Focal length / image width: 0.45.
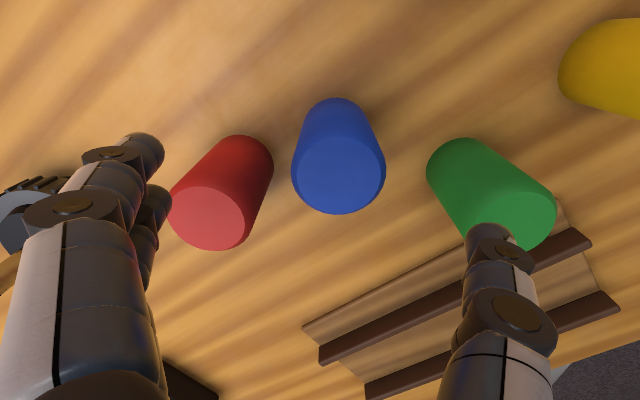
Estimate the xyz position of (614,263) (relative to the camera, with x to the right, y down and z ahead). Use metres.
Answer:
(0.303, 0.065, 0.309)

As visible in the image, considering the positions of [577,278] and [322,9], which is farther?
[577,278]

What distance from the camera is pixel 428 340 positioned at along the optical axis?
1.191 feet

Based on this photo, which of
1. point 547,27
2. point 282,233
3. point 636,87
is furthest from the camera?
point 282,233

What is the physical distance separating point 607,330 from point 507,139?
0.30 meters

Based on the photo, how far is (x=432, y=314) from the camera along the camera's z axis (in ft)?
1.01

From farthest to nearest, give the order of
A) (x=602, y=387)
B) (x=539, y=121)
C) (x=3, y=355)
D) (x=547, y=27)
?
(x=602, y=387), (x=539, y=121), (x=547, y=27), (x=3, y=355)

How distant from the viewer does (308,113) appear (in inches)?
9.17

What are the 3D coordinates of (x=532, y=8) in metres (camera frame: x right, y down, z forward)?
(0.145, -0.130, 0.205)

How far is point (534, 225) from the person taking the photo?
0.18 m

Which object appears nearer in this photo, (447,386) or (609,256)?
(447,386)

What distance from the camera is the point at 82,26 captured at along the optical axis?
217 mm

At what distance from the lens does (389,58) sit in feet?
0.73

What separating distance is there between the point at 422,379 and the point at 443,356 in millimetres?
38

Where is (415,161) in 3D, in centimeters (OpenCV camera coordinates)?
(8.3, -3.3, 26.1)

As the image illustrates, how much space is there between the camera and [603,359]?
1.54 metres

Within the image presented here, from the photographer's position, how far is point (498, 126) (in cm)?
24.4

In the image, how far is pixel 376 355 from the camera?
38.0 centimetres

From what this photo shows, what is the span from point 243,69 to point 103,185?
0.18 metres

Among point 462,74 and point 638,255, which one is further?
point 638,255

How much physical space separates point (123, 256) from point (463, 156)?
0.22m

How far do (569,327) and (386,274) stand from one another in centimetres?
19.4

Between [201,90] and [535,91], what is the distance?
25.9 cm
